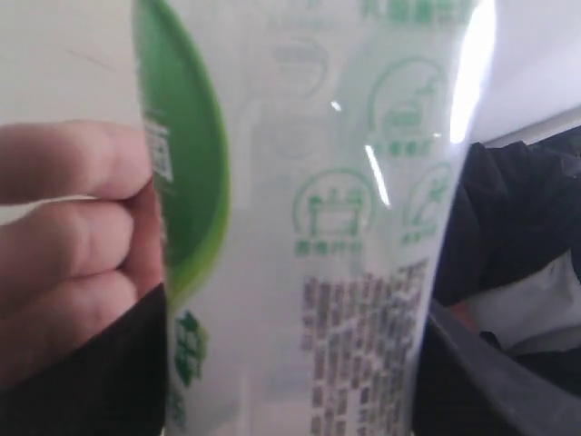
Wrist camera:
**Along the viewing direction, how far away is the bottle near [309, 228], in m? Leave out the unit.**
0.074

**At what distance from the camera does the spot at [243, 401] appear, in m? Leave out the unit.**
0.083

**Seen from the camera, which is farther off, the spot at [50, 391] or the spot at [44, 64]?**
spot at [44, 64]

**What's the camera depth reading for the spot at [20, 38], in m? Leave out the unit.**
0.259

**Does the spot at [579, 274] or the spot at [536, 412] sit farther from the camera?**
spot at [579, 274]

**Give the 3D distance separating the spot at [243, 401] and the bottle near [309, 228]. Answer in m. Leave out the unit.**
0.035

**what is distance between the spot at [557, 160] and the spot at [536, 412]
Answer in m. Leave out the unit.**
0.573

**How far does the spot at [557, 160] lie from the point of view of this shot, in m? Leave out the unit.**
0.552

